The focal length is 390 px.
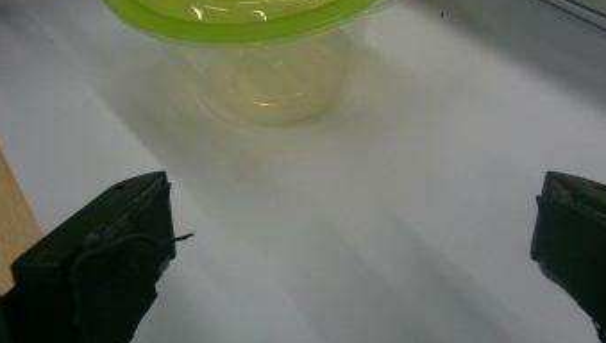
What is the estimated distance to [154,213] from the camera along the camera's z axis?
0.083 m

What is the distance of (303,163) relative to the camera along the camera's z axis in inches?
6.25

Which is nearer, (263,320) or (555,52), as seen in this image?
(263,320)

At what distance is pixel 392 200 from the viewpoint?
0.477 feet

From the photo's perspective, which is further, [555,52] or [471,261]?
[555,52]

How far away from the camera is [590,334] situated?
115 mm

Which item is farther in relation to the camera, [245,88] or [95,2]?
[95,2]

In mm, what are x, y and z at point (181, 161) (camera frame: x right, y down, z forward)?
(-52, -4, 167)

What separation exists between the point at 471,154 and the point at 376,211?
0.147 ft

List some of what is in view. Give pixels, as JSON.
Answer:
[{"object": "tub", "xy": [252, 11]}]

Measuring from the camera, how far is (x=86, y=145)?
0.177 metres

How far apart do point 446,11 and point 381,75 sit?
5.4cm

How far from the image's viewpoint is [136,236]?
7.6 centimetres

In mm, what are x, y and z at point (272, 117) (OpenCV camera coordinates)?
(-13, -24, 172)

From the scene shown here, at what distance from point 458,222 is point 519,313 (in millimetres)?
34

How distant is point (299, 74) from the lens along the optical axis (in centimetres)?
18.2

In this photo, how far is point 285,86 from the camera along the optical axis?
0.180m

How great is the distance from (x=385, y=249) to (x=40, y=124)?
0.169 metres
